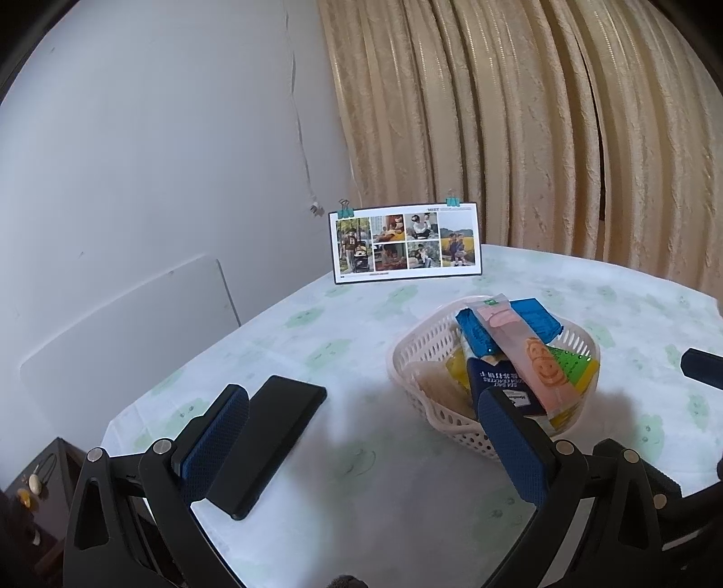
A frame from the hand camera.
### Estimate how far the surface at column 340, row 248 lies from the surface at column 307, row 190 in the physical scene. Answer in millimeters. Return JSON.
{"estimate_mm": 647}

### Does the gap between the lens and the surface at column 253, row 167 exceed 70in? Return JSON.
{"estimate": false}

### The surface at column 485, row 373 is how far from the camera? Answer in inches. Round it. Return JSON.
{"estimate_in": 7}

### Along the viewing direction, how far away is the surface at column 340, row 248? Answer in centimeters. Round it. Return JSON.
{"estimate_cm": 53}

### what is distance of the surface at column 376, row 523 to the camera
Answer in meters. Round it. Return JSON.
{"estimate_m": 0.15}

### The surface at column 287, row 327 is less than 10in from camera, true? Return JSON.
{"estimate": false}

